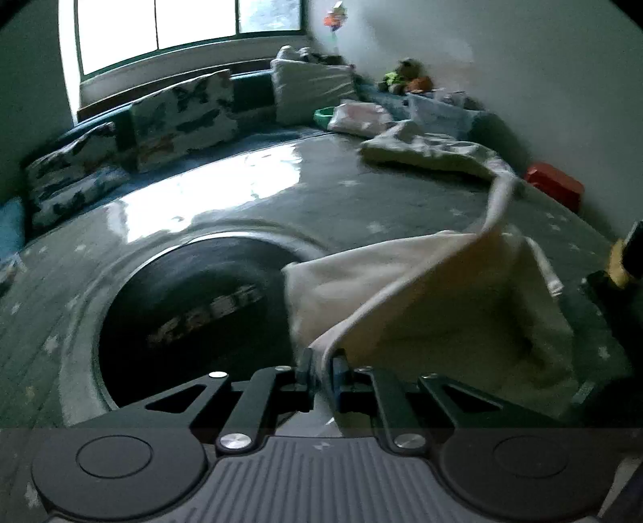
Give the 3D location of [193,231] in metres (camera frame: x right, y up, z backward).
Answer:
(-0.163, 0.065, -0.345)

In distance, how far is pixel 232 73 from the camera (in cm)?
182.2

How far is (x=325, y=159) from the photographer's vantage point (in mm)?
495

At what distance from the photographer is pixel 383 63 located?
5.777ft

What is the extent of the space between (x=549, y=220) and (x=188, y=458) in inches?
21.47

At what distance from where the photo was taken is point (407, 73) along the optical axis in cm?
161.2

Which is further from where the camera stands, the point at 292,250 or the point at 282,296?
the point at 292,250

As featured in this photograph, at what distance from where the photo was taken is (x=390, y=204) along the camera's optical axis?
1.266ft

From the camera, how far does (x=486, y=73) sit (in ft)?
4.022

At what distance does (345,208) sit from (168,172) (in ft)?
4.183

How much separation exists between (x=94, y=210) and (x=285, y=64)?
1733mm

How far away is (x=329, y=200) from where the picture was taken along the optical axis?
15.46 inches

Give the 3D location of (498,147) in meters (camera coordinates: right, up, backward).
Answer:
(1.031, 0.803, -1.420)

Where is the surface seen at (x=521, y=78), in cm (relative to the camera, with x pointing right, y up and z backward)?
(107.0, 111.2, -106.5)

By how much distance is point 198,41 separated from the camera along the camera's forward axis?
5.705 ft

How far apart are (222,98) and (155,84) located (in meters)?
0.667

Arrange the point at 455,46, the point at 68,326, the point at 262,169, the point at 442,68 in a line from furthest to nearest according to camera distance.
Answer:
1. the point at 442,68
2. the point at 455,46
3. the point at 262,169
4. the point at 68,326

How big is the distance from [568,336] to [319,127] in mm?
1804

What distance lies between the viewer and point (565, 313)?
252 millimetres

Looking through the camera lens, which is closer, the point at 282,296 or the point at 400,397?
the point at 400,397

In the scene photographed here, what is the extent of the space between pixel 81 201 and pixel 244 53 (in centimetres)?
187.0

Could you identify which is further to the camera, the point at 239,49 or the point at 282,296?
the point at 239,49

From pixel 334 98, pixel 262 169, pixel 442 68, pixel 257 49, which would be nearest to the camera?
pixel 262 169
